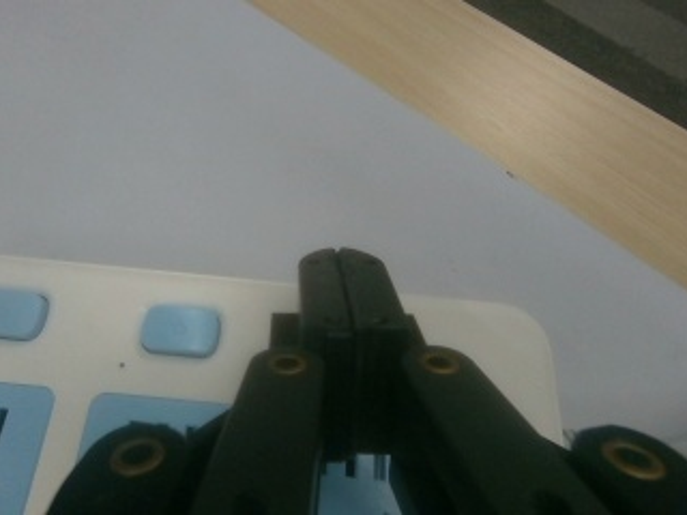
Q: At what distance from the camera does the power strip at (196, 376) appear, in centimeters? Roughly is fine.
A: 11 centimeters
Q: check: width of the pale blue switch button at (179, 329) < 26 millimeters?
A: yes
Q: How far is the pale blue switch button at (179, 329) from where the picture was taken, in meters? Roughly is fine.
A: 0.11 meters
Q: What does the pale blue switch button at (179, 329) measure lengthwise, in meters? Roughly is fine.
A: 0.02 meters
